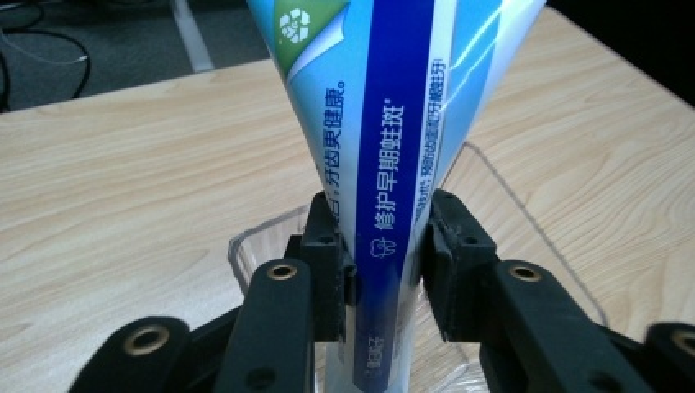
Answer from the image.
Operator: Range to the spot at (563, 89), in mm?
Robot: 384 mm
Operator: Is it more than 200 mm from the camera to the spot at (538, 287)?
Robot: No
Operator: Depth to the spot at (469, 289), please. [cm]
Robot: 7.8 cm
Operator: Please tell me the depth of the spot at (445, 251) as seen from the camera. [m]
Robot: 0.080 m
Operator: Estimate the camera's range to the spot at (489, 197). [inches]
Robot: 11.6 in
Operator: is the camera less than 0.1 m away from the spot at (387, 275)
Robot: Yes
